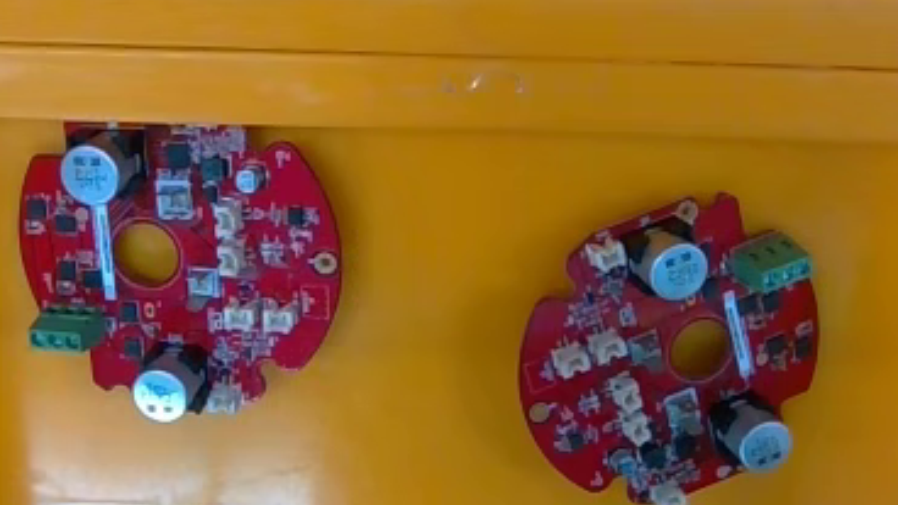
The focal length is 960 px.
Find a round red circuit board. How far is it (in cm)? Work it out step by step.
Location: (252, 259)
Edge pixels: (25, 268), (340, 268)
Apparent size = 340 - 25 = 315 px
Real size ≈ 8.9 cm
Depth = focal length * real size / apparent size = 960 * 8.9 / 315 = 27.1 cm
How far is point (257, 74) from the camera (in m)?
0.190
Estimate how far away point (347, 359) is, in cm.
28.2
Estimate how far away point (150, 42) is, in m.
0.188
